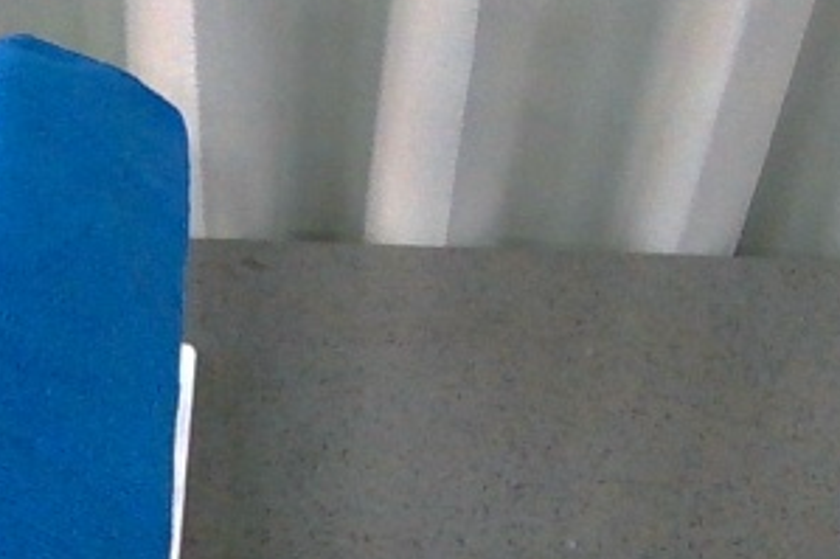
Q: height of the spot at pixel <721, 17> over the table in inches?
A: Approximately 6.1 inches
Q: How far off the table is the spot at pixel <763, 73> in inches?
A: Approximately 4.8 inches
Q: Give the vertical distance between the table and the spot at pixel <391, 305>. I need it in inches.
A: Approximately 0.0 inches
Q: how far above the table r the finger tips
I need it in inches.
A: Approximately 11.2 inches
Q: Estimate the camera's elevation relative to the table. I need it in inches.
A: Approximately 14.0 inches
